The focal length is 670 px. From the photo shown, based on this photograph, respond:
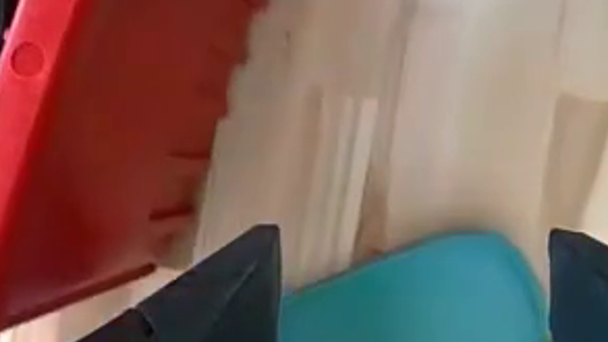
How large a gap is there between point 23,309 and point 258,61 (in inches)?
7.47

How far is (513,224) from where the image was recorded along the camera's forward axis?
356 millimetres

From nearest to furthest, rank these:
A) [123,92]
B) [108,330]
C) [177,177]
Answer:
[108,330] → [123,92] → [177,177]

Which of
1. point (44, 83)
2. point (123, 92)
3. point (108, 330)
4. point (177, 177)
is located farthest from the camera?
point (177, 177)

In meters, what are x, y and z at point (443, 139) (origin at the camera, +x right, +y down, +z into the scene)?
(0.077, -0.017, 0.363)

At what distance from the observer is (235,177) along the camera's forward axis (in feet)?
1.26

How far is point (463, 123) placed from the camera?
361mm

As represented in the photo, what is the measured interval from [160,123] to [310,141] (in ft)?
0.33

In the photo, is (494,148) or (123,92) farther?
(494,148)

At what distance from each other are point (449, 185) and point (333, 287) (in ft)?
0.27

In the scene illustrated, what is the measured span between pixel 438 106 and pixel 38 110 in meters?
0.23

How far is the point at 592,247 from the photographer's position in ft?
0.31

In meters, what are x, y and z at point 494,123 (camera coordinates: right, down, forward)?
(0.104, -0.026, 0.358)

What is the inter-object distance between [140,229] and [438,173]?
0.16 m

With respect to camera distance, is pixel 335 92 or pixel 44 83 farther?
pixel 335 92

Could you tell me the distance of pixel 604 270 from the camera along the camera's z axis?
0.279 ft

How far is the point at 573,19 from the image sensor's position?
0.35 meters

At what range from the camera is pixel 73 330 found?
1.310 ft

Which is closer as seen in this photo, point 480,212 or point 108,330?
point 108,330

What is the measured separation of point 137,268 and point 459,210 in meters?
0.18

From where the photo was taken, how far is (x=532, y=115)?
0.35 metres

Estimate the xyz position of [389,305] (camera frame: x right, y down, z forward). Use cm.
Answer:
(4.5, 7.0, 34.9)

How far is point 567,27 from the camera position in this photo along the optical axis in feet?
1.15
